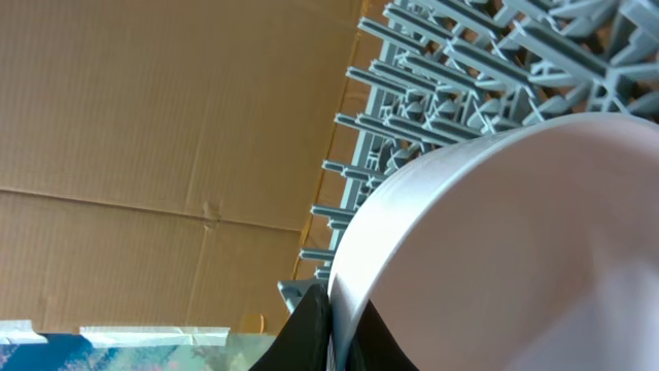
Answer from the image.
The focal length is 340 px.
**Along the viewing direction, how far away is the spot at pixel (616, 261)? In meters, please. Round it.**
0.11 meters

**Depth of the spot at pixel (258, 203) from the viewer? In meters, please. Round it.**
0.59 meters

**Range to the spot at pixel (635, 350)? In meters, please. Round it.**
0.11 meters

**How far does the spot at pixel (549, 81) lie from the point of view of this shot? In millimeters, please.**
239 millimeters

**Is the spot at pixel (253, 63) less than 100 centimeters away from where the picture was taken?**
yes

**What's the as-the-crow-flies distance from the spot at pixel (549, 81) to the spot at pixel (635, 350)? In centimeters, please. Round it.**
19 centimeters

